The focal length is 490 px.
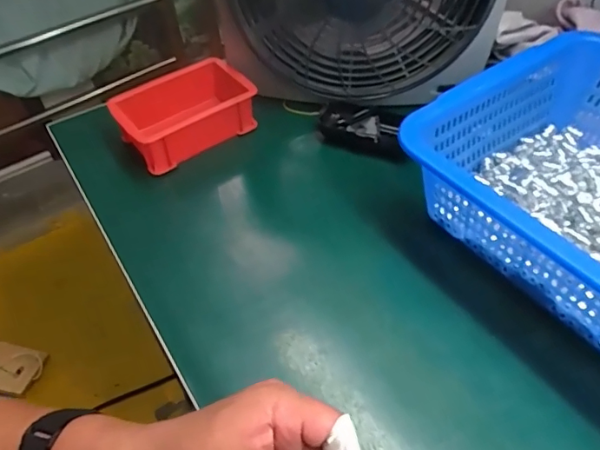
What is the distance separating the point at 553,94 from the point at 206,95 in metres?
0.38

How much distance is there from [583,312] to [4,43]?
1487 mm

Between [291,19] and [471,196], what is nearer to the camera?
[471,196]

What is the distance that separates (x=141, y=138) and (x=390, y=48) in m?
0.29

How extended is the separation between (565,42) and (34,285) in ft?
5.37

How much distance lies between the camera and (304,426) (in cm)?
26.7

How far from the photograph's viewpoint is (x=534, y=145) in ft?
1.68

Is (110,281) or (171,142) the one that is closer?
(171,142)

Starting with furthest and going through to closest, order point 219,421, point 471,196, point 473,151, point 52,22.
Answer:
point 52,22 > point 473,151 > point 471,196 > point 219,421

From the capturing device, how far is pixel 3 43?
1.31m

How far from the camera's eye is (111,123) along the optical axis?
23.65 inches

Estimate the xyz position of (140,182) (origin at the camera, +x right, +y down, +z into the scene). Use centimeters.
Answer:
(-18.2, -4.8, 54.8)

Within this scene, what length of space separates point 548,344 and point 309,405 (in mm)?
272

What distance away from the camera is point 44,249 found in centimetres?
160.5

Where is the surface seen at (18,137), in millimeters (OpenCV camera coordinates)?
(-873, -271, 1477)

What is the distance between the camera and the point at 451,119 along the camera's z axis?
447 mm

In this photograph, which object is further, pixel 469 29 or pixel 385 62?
pixel 385 62

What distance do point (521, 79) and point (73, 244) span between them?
1496 mm

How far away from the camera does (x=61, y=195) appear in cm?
143.8

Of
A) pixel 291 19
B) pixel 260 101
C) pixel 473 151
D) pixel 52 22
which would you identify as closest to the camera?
pixel 473 151

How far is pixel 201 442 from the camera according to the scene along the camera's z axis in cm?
25.0

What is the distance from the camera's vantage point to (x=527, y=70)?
0.48m

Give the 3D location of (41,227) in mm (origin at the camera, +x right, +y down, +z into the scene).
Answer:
(-846, 7, 1561)
